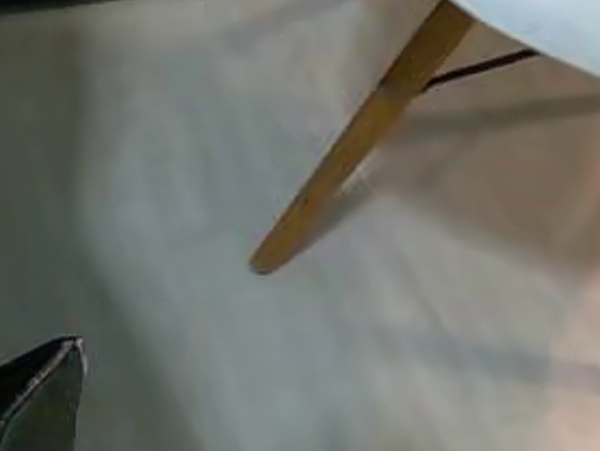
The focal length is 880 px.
Let me know the depth of point (232, 384). [inches] Round it. Number only.
27
I'd like to know the distance between point (44, 235) and point (232, 384). [inches] Round it. Number only.
9
distance from camera to point (520, 423), in inches? Round it. Number only.
28
Roughly how much farther back than point (362, 406) is point (183, 66), in inches? Round it. Number only.
6
Tell me how far into the scene point (360, 306) sits, measured from the camera. [inches] Round it. Number only.
30
